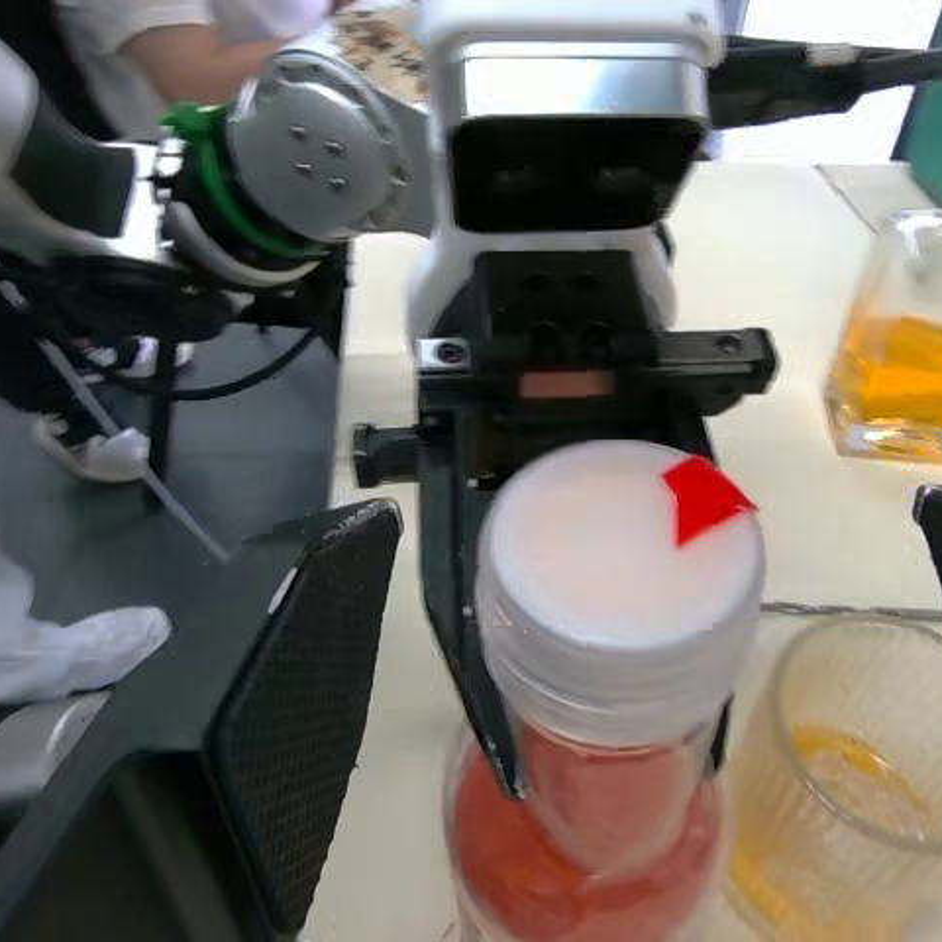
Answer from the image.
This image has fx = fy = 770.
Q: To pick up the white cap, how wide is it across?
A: ~34 millimeters
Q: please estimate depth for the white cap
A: ~85 millimeters
